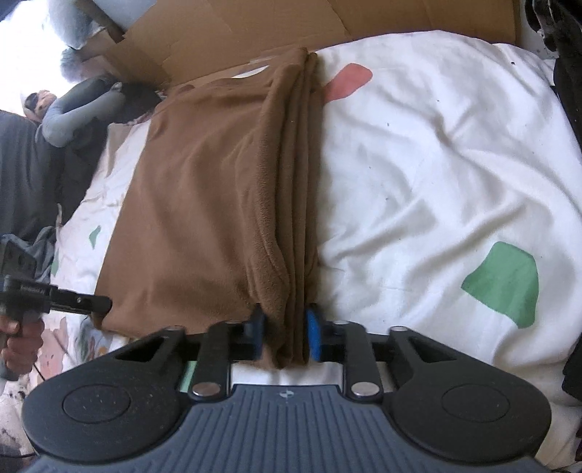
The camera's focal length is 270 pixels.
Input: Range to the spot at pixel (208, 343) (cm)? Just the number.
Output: 7.9
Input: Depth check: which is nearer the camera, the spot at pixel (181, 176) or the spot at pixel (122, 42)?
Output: spot at pixel (181, 176)
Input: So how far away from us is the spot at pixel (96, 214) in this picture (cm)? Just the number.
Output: 42.3
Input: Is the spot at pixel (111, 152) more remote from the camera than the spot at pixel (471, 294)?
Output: yes
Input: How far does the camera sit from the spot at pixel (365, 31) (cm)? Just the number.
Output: 26.5
